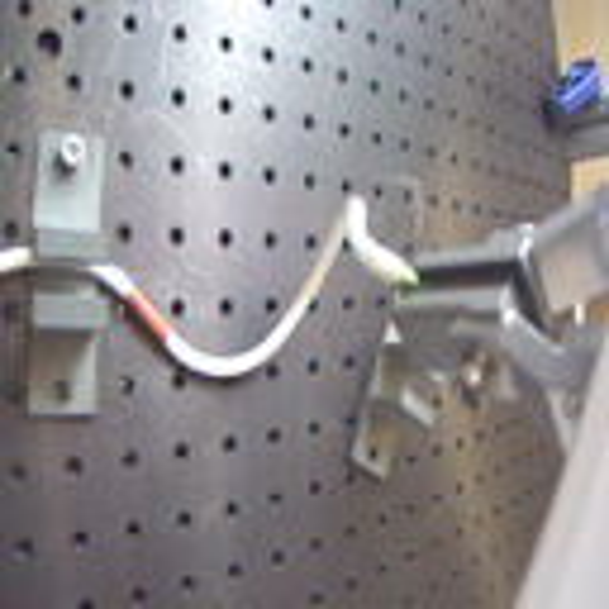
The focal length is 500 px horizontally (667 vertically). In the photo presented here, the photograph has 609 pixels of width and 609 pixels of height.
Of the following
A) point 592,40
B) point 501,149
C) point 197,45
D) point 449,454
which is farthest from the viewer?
point 592,40

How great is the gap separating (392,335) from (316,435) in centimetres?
6.6

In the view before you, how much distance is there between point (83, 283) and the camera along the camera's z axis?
192 mm

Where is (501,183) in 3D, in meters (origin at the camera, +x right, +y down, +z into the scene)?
(0.153, -0.074, 0.372)

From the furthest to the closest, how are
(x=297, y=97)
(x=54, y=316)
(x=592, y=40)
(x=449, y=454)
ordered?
(x=592, y=40) → (x=449, y=454) → (x=297, y=97) → (x=54, y=316)

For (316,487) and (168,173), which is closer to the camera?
(168,173)

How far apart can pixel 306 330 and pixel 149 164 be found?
10.4 cm

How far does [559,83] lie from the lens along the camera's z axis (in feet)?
1.417

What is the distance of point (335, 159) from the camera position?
0.277m

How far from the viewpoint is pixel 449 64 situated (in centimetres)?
33.8

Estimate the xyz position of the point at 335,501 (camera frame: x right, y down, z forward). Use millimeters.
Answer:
(15, 82, 274)

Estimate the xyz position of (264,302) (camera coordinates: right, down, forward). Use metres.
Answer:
(-0.023, -0.002, 0.250)

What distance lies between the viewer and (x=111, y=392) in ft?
0.673

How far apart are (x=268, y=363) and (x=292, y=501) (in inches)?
2.27

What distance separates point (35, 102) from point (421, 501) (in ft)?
0.924

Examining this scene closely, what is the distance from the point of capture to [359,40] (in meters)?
0.289

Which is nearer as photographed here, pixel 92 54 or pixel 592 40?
pixel 92 54

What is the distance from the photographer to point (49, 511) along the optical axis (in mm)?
187

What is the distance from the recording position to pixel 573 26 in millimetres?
670

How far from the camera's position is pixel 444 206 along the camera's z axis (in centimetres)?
33.1

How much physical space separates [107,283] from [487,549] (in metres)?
0.317

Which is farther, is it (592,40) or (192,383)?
(592,40)

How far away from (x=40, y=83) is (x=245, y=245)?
0.113 m
